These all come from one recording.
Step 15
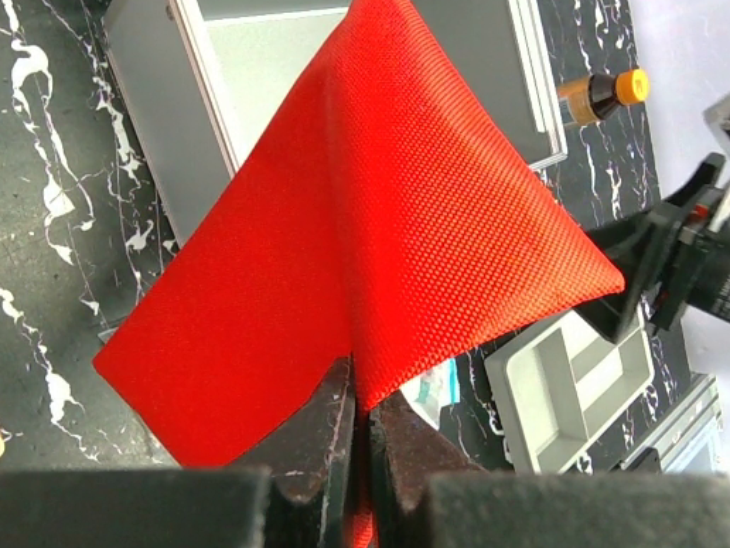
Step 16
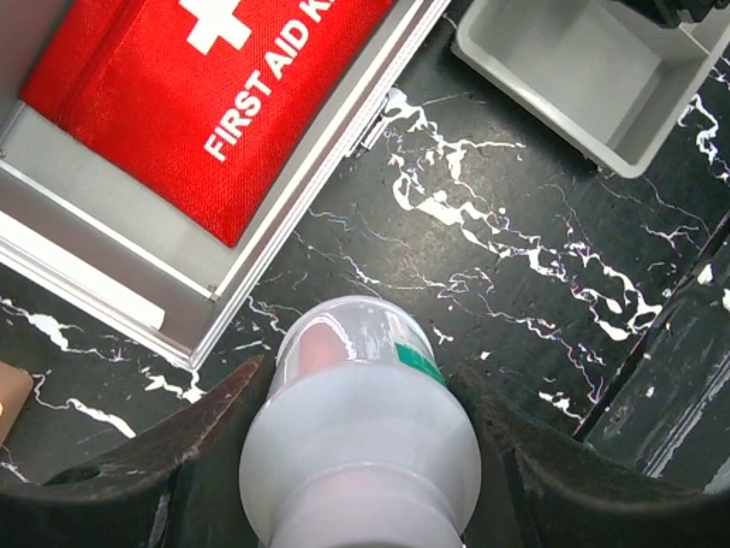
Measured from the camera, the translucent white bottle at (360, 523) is 3in away.
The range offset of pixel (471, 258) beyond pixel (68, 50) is 3in.
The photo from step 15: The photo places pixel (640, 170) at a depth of 27in.
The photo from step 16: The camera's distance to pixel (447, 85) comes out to 14in.
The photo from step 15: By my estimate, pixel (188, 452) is 7in from the camera.
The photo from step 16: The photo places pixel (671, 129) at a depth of 15in.
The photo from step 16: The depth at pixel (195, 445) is 3in.
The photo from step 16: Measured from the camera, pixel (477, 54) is 13in away.
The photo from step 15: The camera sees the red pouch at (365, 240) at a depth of 5in.
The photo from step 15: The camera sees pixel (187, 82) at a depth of 11in.
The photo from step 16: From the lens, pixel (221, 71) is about 11in away.
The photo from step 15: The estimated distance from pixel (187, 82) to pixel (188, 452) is 7in.
